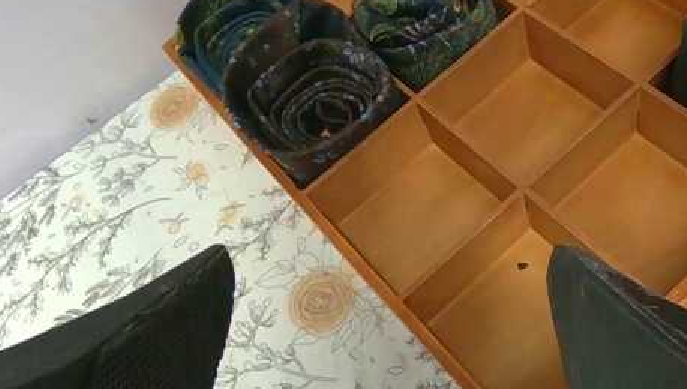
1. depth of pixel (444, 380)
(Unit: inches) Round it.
13in
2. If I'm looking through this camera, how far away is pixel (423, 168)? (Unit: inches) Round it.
15in
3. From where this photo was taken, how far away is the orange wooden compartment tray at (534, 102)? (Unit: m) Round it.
0.39m
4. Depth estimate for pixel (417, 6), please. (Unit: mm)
370mm
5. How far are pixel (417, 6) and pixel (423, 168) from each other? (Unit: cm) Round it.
10cm
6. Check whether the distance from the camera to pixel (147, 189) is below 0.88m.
yes
